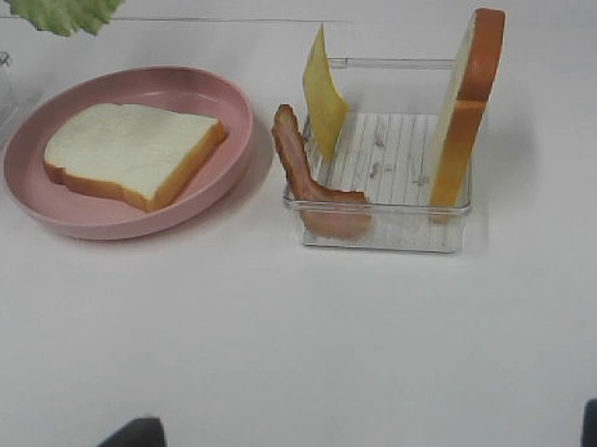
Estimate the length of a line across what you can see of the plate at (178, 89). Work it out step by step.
Physical size ≈ 19.8 cm
Opposite edges: (5, 181), (252, 126)
Size in the image = √((252 − 5)² + (181 − 126)²) = 253 px
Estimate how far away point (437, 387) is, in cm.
40.5
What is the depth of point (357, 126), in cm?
58.2
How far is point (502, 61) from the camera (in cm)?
63.8
